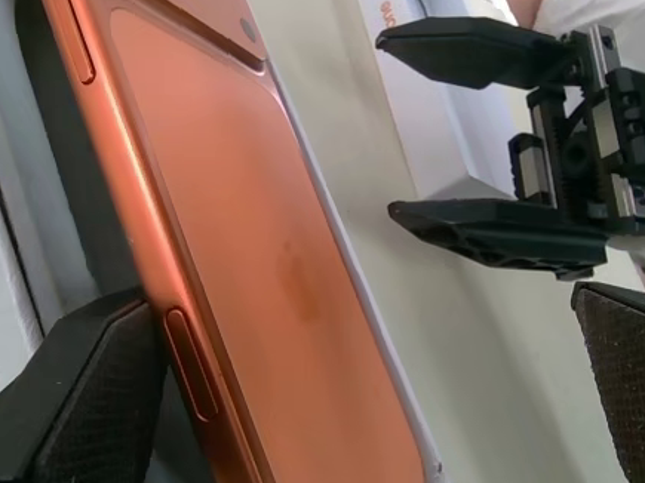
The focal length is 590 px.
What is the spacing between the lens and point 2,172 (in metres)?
0.10

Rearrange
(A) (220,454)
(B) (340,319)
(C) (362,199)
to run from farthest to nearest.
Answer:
(C) (362,199) > (B) (340,319) > (A) (220,454)

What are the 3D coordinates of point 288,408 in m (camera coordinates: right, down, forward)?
(-0.006, 0.027, 0.095)

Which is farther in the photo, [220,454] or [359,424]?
[359,424]

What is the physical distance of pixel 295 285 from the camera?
0.394 feet

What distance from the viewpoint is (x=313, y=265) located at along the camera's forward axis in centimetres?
13.4

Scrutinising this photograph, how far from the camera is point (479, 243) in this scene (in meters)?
0.18

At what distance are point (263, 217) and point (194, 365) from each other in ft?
0.14

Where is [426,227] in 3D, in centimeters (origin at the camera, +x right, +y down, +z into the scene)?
(3.1, -0.4, 17.8)

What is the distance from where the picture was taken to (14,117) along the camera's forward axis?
0.10m

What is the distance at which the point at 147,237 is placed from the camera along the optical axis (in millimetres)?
85

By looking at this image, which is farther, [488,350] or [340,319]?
[488,350]

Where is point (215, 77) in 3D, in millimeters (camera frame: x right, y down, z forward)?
(-23, -35, 127)

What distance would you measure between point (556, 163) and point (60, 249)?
176 mm

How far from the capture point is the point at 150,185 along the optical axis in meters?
0.09

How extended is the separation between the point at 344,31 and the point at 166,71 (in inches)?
7.37

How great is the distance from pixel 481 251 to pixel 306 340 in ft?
0.28

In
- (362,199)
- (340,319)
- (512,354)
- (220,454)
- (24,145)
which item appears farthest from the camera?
(512,354)

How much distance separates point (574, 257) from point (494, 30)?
0.266 feet

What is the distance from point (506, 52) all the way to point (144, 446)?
0.18m

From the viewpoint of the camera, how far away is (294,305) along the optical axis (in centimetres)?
11.6

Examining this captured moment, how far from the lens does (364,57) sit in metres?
0.28

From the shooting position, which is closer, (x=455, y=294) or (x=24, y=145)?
(x=24, y=145)
